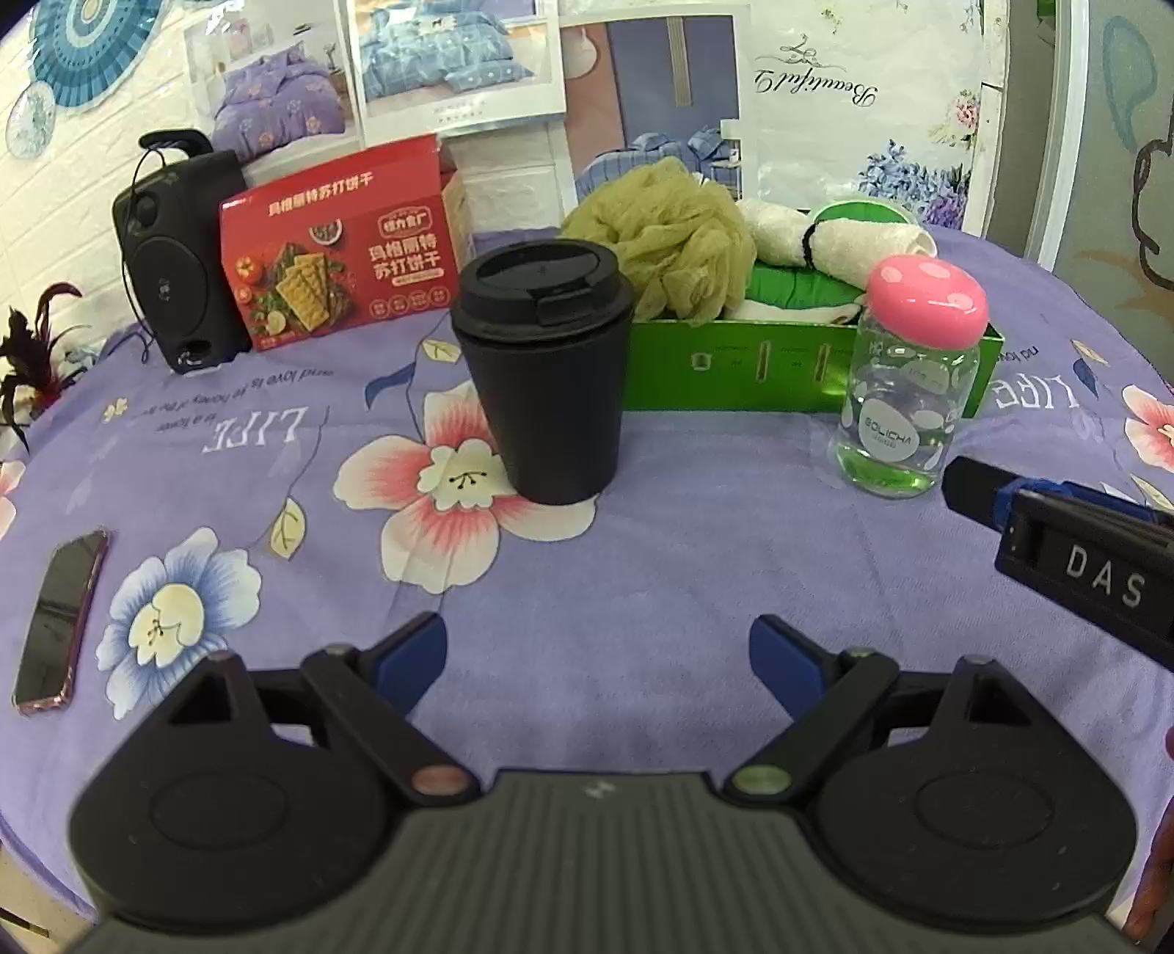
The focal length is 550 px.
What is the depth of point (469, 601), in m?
0.25
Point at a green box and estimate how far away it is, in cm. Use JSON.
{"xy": [719, 365], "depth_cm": 31.9}
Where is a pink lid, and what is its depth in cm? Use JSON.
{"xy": [923, 299], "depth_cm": 20.8}
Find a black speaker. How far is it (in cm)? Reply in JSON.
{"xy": [169, 260], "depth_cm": 36.9}
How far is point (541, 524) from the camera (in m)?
0.28
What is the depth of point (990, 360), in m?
0.29
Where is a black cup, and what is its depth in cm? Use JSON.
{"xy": [540, 312], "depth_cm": 21.1}
